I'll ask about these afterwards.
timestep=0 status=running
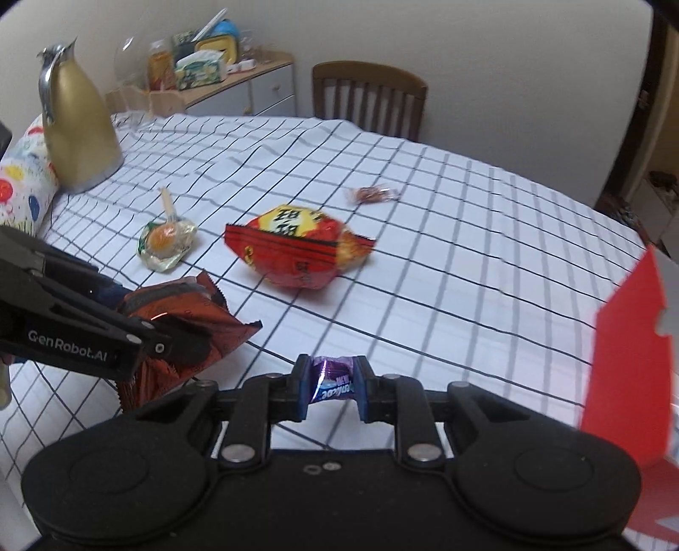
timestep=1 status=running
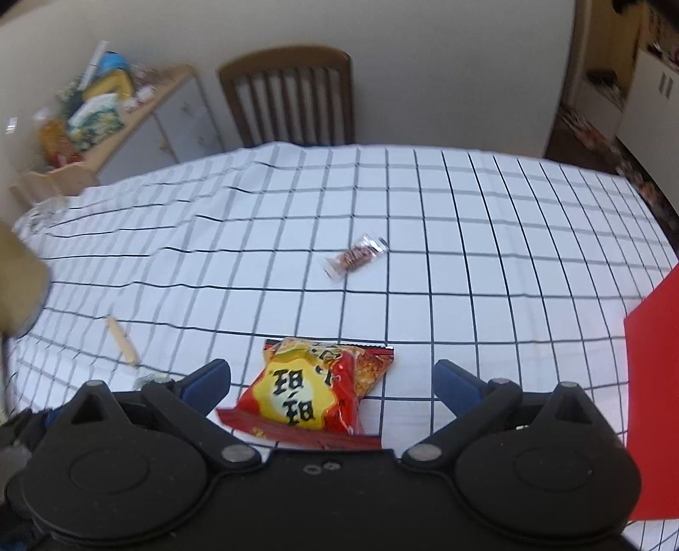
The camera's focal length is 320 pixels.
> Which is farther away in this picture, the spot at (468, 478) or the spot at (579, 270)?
spot at (579, 270)
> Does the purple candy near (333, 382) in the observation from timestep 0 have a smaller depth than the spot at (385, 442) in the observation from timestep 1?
yes
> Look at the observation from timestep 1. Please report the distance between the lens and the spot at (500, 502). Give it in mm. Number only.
39
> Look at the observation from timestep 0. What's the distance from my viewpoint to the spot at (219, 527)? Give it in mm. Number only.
36
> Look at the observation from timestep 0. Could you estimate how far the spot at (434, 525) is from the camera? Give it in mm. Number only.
38
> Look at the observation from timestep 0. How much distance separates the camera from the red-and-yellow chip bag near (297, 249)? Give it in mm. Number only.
220
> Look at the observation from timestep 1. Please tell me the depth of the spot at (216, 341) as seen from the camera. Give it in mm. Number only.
266
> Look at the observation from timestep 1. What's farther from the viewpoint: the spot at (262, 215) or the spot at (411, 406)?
spot at (262, 215)
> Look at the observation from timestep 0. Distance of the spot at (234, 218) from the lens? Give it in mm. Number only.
337
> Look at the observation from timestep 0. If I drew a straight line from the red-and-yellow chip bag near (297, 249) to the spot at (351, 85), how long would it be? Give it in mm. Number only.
1023
